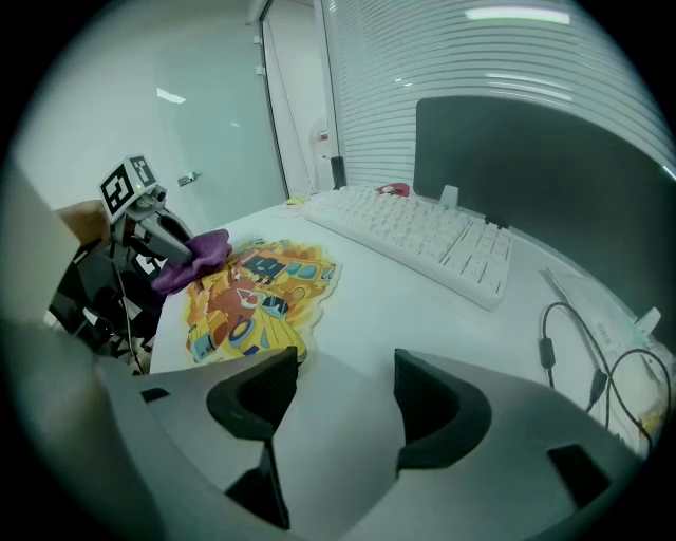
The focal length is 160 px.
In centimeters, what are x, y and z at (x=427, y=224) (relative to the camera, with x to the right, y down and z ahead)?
(11.8, -6.2, 19.2)

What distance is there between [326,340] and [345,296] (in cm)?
4.9

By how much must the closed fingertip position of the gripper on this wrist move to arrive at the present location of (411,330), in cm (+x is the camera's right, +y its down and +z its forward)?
(6.7, -0.4, 1.3)

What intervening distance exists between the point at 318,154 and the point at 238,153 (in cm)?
88.2

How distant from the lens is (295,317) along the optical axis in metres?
0.141

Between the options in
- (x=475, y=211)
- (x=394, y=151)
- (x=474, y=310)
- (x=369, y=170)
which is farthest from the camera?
(x=369, y=170)

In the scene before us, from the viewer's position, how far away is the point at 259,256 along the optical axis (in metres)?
0.235

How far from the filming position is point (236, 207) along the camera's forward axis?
124.1 cm

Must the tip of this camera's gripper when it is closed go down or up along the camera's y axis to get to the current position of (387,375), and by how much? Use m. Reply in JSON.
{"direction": "down", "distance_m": 0.019}

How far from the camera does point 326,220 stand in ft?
0.882

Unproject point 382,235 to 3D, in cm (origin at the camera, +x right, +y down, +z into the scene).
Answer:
(5.7, -4.7, 19.8)

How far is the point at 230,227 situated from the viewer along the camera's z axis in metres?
0.386

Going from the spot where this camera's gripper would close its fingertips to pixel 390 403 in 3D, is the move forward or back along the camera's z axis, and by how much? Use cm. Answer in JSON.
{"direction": "back", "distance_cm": 2.5}

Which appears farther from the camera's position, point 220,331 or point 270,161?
point 270,161

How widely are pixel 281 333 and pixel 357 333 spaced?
65 millimetres

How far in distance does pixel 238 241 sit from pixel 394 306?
317 mm

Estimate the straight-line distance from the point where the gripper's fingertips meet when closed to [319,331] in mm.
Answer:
24

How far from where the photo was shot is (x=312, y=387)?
9.4 centimetres

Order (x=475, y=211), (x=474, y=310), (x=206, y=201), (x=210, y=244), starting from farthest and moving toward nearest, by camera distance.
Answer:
(x=206, y=201), (x=475, y=211), (x=210, y=244), (x=474, y=310)

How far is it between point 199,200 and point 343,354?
1650 millimetres

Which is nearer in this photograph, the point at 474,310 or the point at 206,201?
the point at 474,310

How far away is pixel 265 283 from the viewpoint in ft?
0.597

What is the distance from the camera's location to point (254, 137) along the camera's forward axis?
3.319 ft

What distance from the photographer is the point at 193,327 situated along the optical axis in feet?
0.446

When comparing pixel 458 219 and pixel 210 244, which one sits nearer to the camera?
pixel 458 219

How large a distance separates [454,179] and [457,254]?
25.4cm

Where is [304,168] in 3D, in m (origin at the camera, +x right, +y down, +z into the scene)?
(-0.392, -1.196, 1.647)
